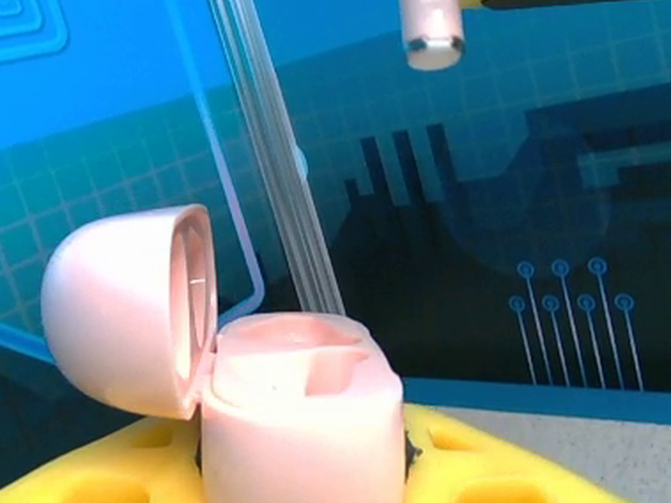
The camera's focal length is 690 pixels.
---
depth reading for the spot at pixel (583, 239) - 69.4 cm
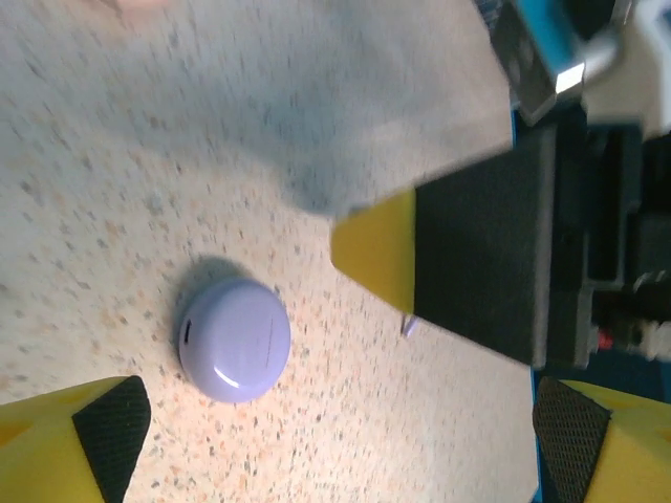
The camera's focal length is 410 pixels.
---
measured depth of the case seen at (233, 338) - 15.4 cm
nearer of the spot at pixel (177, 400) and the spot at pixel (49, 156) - the spot at pixel (49, 156)
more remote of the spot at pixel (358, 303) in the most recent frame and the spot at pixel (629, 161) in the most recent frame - the spot at pixel (358, 303) in the most recent frame
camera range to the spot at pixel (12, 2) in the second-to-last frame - 60.6 cm
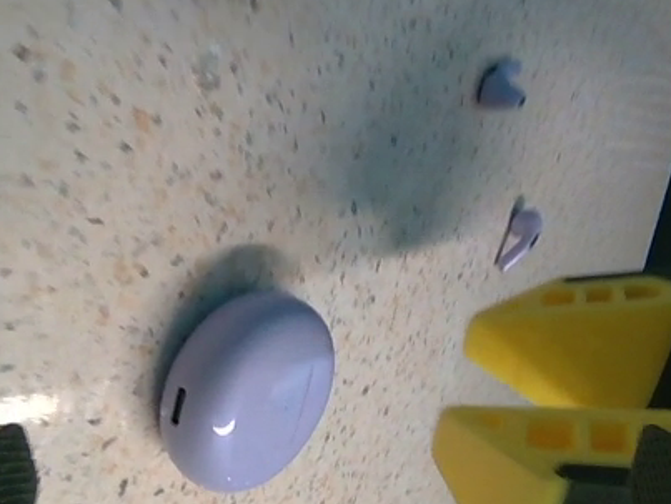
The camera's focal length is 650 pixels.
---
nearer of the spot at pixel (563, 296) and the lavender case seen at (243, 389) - the lavender case seen at (243, 389)
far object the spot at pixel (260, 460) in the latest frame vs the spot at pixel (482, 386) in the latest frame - the spot at pixel (482, 386) in the latest frame
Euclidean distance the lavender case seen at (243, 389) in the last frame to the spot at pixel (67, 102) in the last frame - 7.0 cm
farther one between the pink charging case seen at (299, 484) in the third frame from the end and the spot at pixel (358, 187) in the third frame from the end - the spot at pixel (358, 187) in the third frame from the end
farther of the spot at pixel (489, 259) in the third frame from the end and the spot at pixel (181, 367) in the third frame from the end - the spot at pixel (489, 259) in the third frame from the end
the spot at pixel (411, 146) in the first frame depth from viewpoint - 76.0 cm
